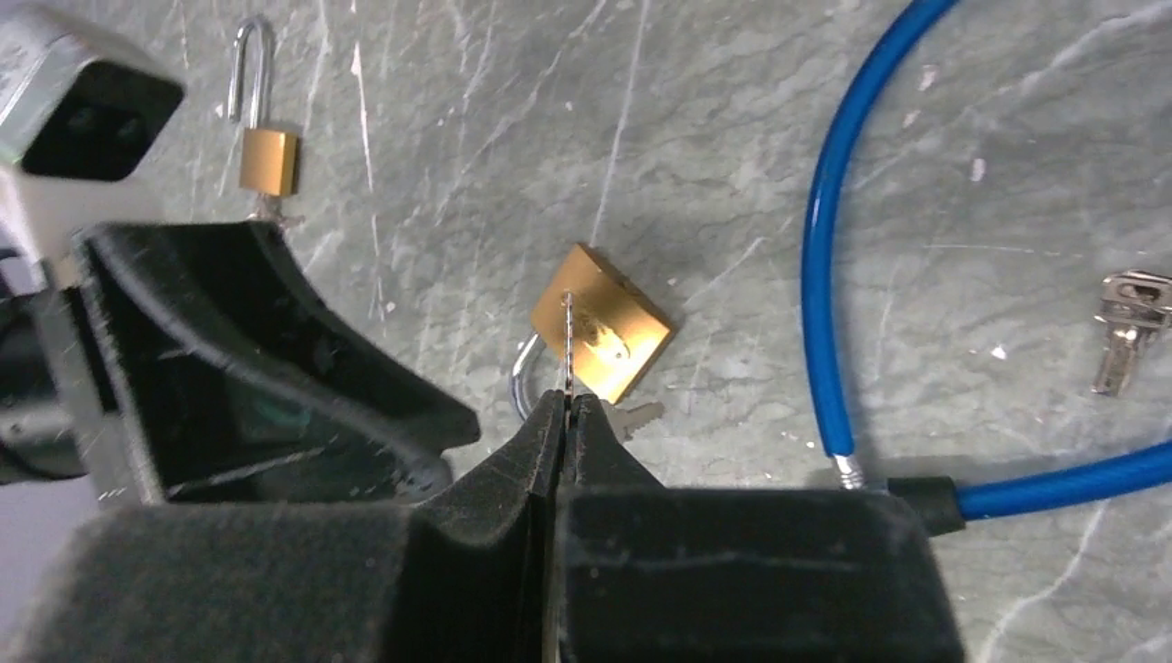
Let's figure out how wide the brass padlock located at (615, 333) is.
approximately 4.5 centimeters
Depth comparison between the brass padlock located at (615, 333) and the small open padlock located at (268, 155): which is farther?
the small open padlock
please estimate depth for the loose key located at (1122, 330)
approximately 19.9 centimeters
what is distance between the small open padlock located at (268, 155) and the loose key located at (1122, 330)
approximately 49.0 centimeters
